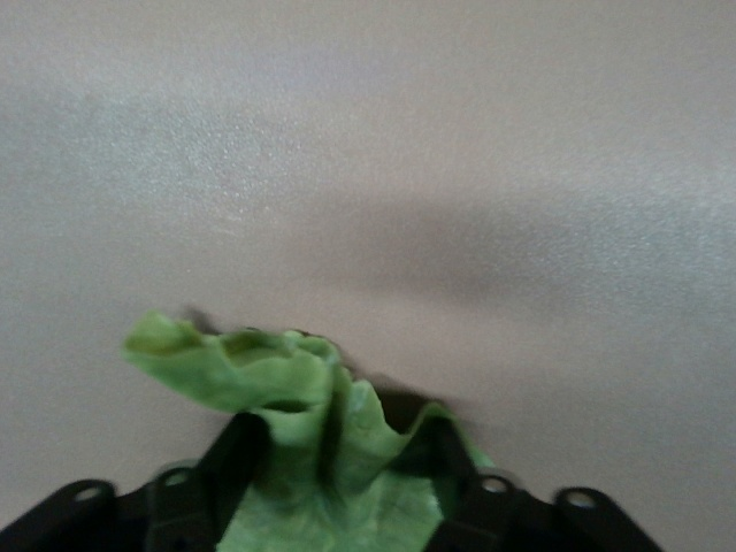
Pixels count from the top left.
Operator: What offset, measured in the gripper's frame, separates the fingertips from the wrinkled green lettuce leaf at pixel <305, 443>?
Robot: 0.9 cm to the left, then 1.7 cm up, then 3.2 cm back.
